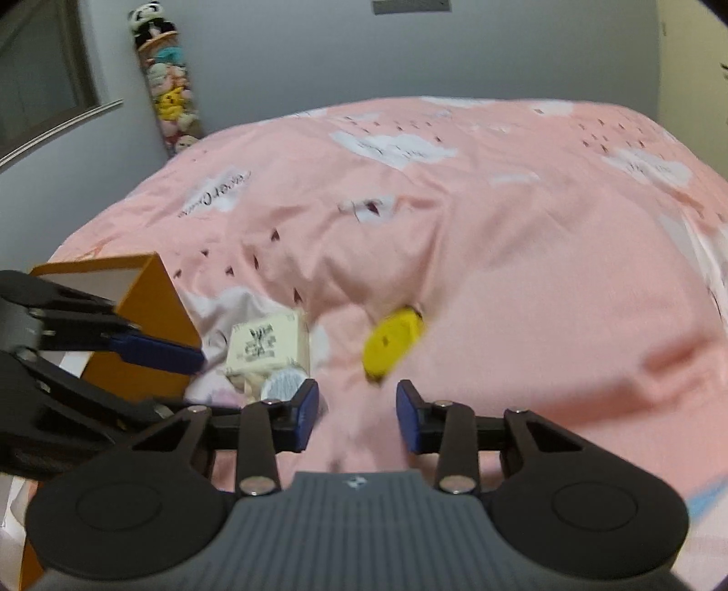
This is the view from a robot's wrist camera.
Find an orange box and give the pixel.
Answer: (161, 307)
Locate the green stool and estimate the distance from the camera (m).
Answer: No green stool in this image
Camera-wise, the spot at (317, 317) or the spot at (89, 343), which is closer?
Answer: spot at (89, 343)
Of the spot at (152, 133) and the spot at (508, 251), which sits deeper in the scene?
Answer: spot at (152, 133)
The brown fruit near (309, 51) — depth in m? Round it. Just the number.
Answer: Can't see any brown fruit
